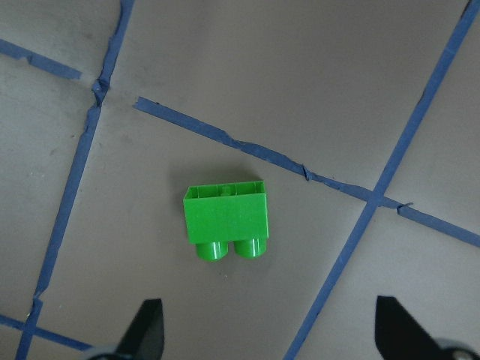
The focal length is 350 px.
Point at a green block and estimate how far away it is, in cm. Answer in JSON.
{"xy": [223, 213], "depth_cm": 26.3}
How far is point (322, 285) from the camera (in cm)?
31.6
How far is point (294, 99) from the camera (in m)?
0.27
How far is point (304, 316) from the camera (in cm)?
32.4
